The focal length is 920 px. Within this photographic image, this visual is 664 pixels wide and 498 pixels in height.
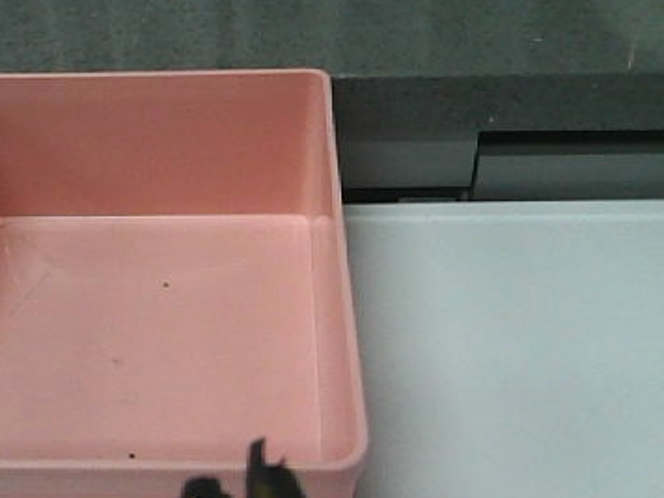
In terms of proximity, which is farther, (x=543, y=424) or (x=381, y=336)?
(x=381, y=336)

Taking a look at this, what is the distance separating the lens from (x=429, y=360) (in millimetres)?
502

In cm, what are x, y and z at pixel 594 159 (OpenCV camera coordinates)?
(16.9, -5.8, 63.1)

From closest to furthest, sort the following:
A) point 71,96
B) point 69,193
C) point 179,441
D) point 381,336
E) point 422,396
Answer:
point 179,441
point 422,396
point 381,336
point 71,96
point 69,193

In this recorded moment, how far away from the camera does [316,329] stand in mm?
514

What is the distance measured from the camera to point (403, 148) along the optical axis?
0.617 m

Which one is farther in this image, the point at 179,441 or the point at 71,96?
the point at 71,96

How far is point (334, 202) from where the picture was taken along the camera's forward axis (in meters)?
0.437

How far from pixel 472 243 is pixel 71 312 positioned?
25.3cm

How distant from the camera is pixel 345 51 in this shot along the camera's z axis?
605mm

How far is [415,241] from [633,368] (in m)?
0.154

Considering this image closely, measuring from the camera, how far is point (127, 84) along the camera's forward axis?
55.1 cm

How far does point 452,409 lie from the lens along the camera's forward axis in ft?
1.550

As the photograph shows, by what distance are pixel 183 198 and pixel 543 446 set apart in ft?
0.905

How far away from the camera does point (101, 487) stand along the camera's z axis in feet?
1.006

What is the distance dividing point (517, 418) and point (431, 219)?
18.1 centimetres

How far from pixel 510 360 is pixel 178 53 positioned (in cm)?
28.7

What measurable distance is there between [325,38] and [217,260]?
0.557ft

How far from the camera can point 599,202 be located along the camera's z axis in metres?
0.636

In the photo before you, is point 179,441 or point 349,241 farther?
point 349,241

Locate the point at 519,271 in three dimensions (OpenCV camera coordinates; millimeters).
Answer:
(112, 14, 571)

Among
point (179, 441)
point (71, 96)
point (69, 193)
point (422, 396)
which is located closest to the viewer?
point (179, 441)

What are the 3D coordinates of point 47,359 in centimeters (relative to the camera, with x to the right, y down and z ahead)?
(-15.5, 6.0, 48.6)
